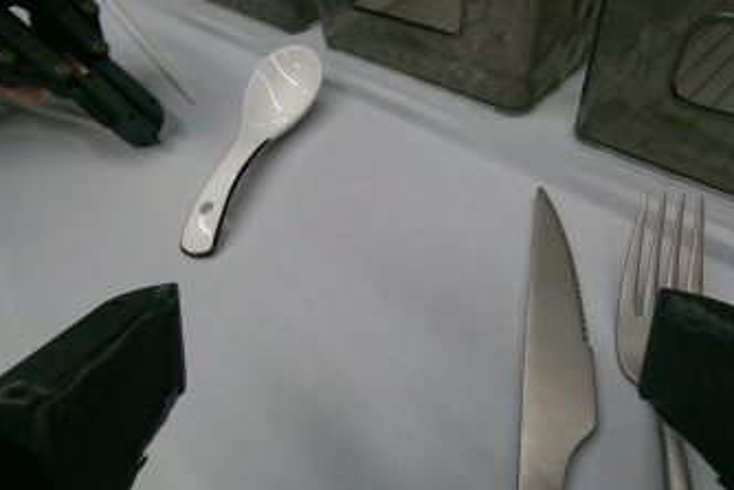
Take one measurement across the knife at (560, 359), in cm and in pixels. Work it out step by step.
Actual size: about 2.0 cm
Opposite edges: (523, 357), (591, 361)
Size in pixels = sqrt((591 - 523)^2 + (361 - 357)^2) = 68 px
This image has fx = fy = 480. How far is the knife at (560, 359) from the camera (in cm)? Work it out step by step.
Depth = focal length * actual size / size in pixels = 480 * 2.0 / 68 = 14.1 cm
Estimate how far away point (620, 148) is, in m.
0.199
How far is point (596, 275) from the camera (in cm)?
16.6
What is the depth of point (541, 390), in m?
0.142
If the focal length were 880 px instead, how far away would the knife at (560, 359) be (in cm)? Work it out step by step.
Depth = focal length * actual size / size in pixels = 880 * 2.0 / 68 = 25.9 cm
